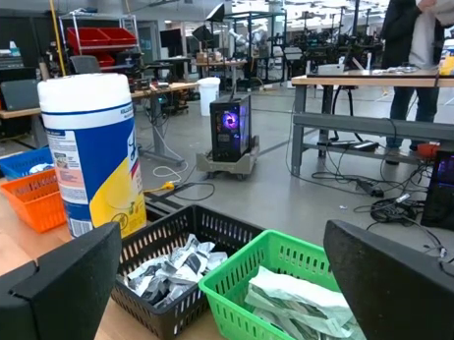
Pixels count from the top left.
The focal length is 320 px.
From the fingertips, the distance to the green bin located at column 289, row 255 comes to 231 millimetres.
